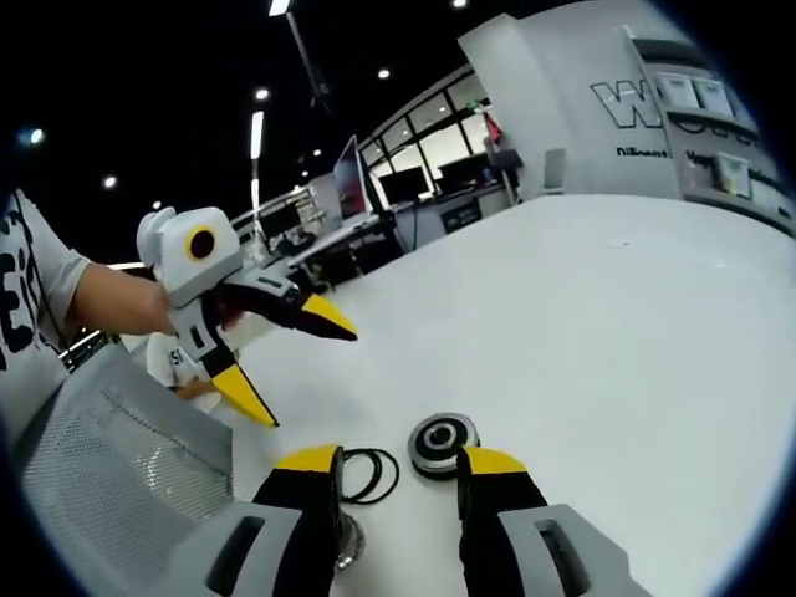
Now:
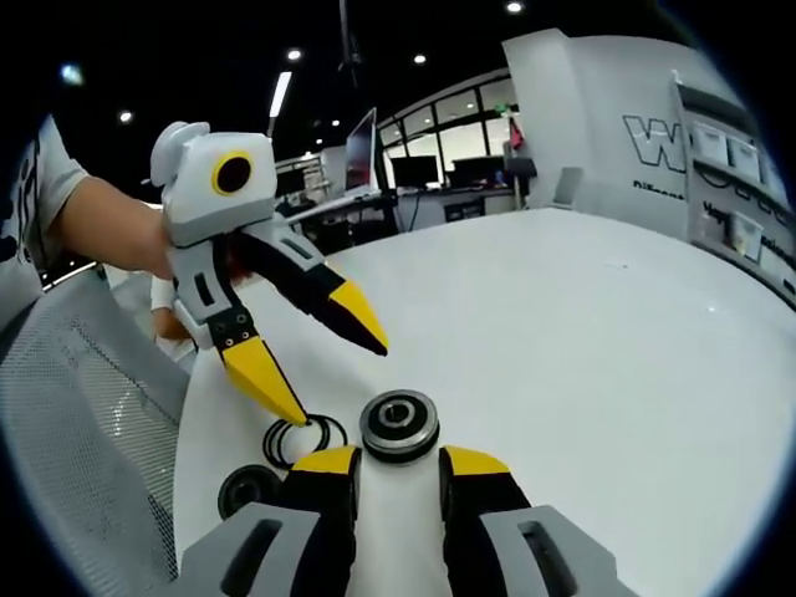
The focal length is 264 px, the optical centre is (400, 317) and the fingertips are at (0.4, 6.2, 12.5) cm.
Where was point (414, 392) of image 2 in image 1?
[452, 414]
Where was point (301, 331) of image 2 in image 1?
[331, 369]
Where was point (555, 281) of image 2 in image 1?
[560, 276]
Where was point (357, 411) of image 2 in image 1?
[404, 439]
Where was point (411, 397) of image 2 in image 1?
[450, 419]
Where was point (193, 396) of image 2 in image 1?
[237, 447]
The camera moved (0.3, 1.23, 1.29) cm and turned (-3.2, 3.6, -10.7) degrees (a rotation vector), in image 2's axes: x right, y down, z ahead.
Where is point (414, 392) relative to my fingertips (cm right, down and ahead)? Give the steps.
In image 1: (452, 414)
Lens distortion: too large to triangulate
Depth by eye ≈ 14.1 cm
Right of the camera = (x − centre x) × depth ÷ focal length = (414 − 400) × 14.1 ÷ 264 = 0.7 cm
Down from the camera = (y − centre y) × depth ÷ focal length = (392 − 317) × 14.1 ÷ 264 = 4.0 cm
From the fingertips = (right, down, depth) − fingertips = (0.7, 4.0, 14.1) − (0.4, 6.2, 12.5) = (0.3, -2.2, 1.6) cm
Between the fingers? no
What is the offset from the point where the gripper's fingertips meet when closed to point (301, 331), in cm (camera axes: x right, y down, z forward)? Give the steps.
In image 1: (331, 369)
Lens distortion: small
Without the rotation = (331, 369) rotated by (3.2, -3.6, 10.7) degrees = (306, 339)
Disparity in y = 339 − 331 = 8 px, too small to triangulate
Depth by eye ≈ 26.1 cm
Right of the camera ≈ -10.3 cm
Down from the camera ≈ 1.5 cm
From the fingertips = (right, down, depth) − fingertips = (-10.3, 1.5, 26.1) − (0.4, 6.2, 12.5) = (-10.7, -4.7, 13.6) cm
Between the fingers? no
